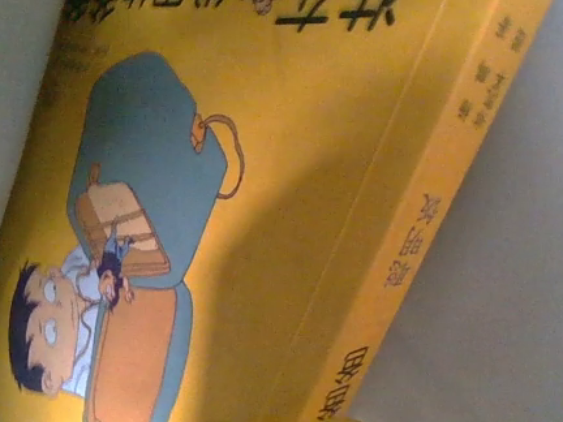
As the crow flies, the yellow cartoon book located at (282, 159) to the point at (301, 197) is 0.009 m.
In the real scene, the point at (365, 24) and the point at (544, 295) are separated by 0.060 m, point to point.
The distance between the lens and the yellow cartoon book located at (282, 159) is 0.096 m.
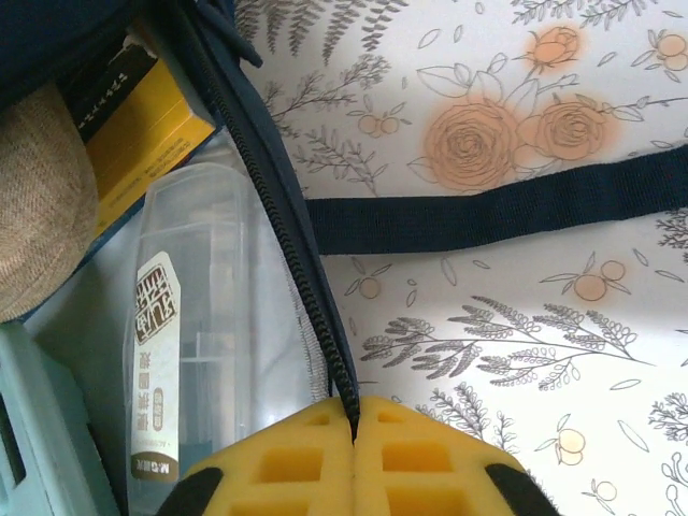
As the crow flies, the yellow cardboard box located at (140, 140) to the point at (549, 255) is 0.174 m.
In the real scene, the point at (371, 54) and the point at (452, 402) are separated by 0.165 m, point to point.
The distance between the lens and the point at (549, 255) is 0.172 m.
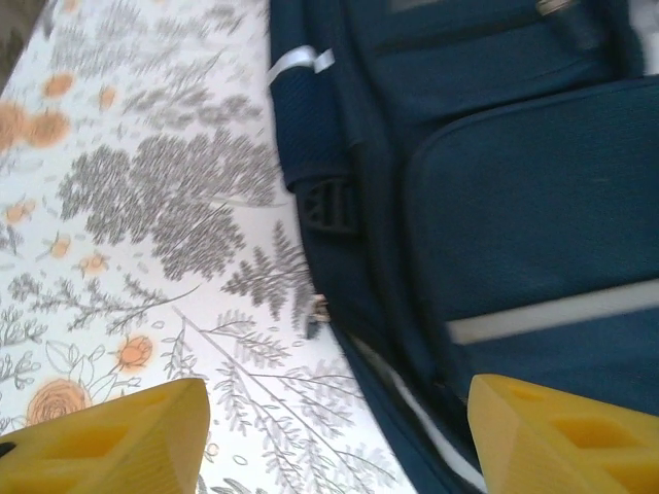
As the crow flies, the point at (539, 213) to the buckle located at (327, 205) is 0.101 m.
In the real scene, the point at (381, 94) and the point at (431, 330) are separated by 0.126 m, point to point.
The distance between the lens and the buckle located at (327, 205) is 0.213 m.
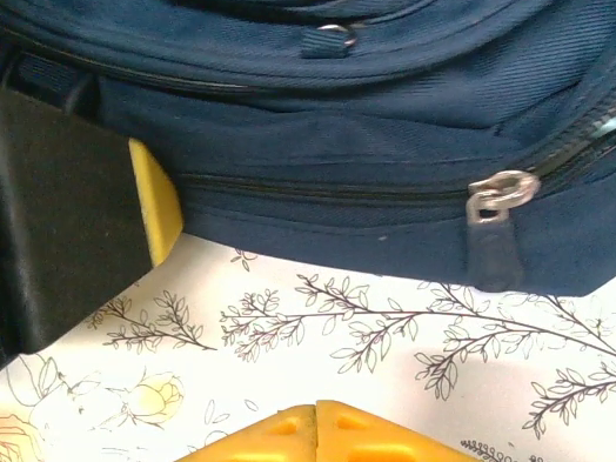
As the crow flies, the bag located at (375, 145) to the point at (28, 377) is 0.140 m.
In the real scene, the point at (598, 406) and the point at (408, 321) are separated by 0.058 m, point to point.
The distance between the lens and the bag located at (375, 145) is 0.116 m.
